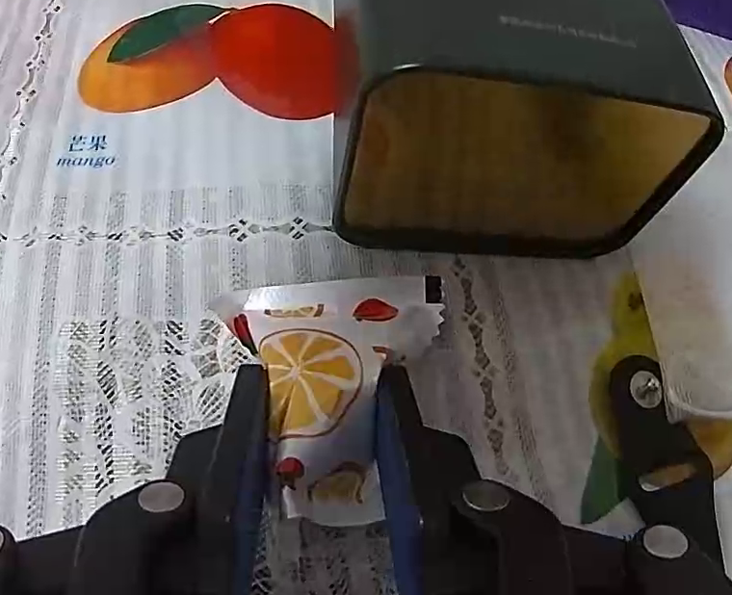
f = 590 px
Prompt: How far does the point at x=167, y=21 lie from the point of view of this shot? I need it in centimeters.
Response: 17.1 centimeters

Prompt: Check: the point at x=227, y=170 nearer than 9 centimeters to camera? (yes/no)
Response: no

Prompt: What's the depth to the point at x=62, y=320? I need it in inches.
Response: 5.0 inches

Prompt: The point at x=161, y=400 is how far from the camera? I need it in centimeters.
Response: 12.4 centimeters

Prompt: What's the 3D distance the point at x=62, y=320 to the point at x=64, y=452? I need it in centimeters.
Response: 3.2 centimeters

